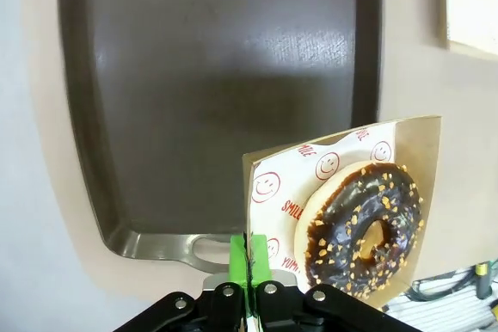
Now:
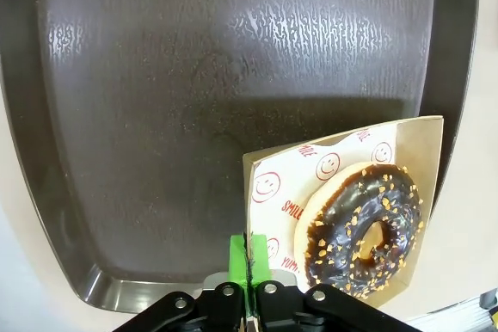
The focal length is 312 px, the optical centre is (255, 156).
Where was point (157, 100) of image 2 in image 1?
[172, 88]
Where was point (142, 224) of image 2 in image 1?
[159, 183]
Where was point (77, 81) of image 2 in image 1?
[117, 76]
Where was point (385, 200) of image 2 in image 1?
moved
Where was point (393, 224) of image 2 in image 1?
moved
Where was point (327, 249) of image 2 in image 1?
moved
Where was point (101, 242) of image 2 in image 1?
[127, 200]
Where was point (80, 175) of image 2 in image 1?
[115, 145]
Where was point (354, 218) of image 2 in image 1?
moved
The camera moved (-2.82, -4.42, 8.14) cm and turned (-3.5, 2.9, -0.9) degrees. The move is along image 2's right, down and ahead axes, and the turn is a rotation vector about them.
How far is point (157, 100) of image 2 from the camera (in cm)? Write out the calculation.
Same point in image 1: (172, 88)
Lens distortion: small
With the camera's turn undone = (172, 88) rotated by (3.5, -2.9, 0.9) degrees = (155, 65)
Shift in y = 65 - 100 = -35 px
Pixels from centre = 65 - 156 = -91 px
Depth = (focal length × move down - pixels from centre × move ahead) / shift = (312 × (-4.42) - (-91) × 8.14) / (-35) = (-1379.04 - (-740.74)) / (-35) = -638.3 / (-35) = 18.2 cm
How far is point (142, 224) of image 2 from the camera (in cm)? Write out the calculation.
Same point in image 1: (159, 183)
Lens distortion: too large to triangulate
Estimated depth ≈ 21.9 cm
